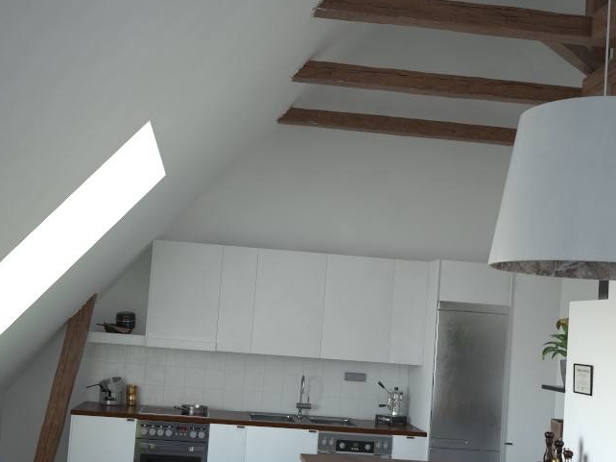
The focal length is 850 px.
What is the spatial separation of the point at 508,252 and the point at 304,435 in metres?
4.57

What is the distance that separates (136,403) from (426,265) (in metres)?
2.82

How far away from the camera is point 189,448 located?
6.75 m

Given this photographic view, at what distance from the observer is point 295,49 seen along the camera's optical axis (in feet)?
17.8

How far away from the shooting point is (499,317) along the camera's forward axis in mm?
7173

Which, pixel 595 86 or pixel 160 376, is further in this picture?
pixel 160 376

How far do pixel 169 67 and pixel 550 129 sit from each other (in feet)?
5.11

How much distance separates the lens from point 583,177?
101 inches

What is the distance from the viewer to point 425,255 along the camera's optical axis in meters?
7.95

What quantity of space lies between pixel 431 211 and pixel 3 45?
621cm

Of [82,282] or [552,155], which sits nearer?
[552,155]

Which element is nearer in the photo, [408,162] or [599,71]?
[599,71]

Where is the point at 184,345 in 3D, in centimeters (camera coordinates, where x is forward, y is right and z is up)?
(714, -104, -97)

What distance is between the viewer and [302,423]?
697 centimetres

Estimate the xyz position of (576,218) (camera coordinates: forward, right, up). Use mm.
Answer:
(2535, 791, 36)

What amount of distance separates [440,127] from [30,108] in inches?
216

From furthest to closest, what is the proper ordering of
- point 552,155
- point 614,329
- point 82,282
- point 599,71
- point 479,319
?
point 479,319, point 82,282, point 599,71, point 614,329, point 552,155

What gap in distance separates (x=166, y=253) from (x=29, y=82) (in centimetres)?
487

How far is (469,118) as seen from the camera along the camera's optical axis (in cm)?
814

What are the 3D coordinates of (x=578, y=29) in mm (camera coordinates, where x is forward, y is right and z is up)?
(5019, 1560, 1162)

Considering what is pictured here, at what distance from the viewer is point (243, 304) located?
7.25 m

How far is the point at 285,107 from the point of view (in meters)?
7.29

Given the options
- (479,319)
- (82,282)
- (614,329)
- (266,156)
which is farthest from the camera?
(266,156)
